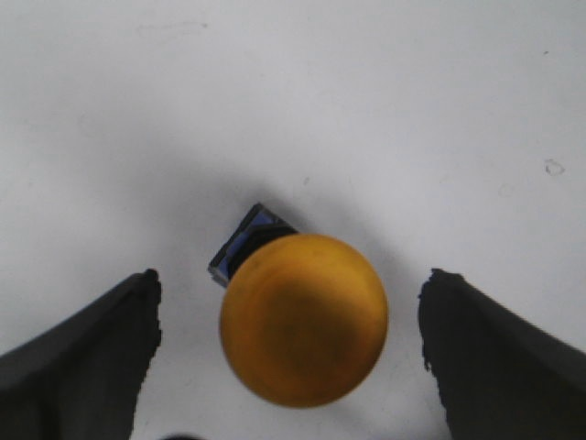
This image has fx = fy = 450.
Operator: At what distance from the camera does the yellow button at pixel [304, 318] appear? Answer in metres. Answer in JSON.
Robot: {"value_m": 0.100}
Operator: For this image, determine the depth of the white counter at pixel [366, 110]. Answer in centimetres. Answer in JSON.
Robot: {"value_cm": 17.9}
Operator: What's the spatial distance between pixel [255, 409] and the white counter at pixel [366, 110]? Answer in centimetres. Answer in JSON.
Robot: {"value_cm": 12.6}
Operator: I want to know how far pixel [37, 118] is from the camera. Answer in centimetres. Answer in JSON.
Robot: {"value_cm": 16.0}
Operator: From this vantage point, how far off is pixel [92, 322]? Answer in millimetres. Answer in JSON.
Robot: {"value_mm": 88}
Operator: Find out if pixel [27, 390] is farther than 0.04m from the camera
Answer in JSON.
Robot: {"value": true}
